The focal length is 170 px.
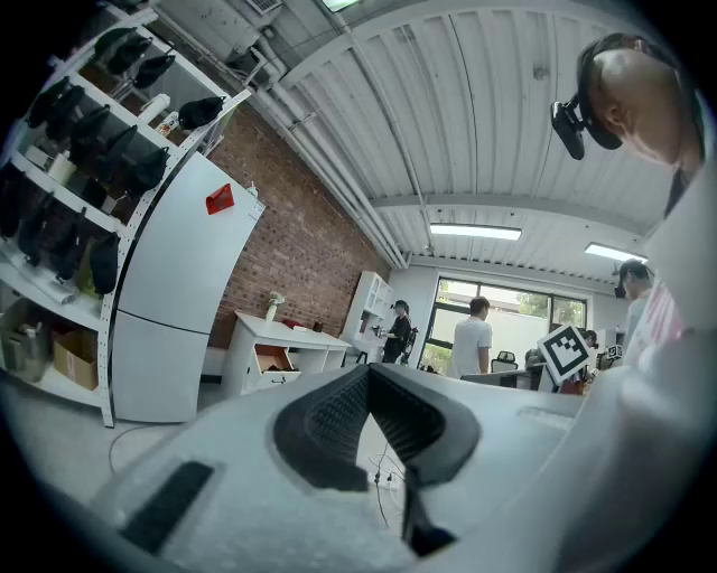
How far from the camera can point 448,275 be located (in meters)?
3.778

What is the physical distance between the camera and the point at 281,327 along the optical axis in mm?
1632

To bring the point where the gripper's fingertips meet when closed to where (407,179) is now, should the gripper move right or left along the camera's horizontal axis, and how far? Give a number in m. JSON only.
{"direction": "right", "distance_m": 0.570}

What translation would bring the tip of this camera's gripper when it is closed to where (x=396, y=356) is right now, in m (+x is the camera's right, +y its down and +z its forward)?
(0.479, 1.054, 2.395)

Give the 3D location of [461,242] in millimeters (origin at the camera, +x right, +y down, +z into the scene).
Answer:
(1855, -840, 2965)

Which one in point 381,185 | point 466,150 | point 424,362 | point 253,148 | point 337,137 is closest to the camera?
point 253,148

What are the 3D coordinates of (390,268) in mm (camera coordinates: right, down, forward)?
(654, -450, 4260)

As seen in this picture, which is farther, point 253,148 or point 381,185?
point 381,185

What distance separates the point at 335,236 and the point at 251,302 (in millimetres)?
1469

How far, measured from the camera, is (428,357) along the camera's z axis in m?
3.559

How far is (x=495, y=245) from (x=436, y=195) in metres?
1.623

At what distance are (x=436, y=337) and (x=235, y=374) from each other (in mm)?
3783

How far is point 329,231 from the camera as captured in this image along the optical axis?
7.619ft

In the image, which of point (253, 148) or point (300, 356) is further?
point (300, 356)

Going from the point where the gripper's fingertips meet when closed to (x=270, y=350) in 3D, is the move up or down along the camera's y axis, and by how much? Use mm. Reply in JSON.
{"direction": "down", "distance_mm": 503}

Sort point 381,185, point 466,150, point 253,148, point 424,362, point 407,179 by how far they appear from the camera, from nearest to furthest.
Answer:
1. point 253,148
2. point 466,150
3. point 407,179
4. point 381,185
5. point 424,362

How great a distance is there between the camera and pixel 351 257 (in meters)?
2.847

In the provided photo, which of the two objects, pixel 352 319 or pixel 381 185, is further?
pixel 352 319

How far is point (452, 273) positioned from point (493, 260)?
959mm

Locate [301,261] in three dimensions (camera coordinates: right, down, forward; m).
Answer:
(-0.778, -0.303, 2.014)

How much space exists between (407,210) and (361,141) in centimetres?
134.5

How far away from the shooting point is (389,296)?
3.642 metres

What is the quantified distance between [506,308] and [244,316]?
15.355 feet

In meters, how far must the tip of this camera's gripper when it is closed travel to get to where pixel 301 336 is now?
1.690

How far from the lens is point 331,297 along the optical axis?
8.415 feet

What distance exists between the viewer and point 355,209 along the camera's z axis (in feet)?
8.132

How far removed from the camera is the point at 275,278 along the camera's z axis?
1738mm
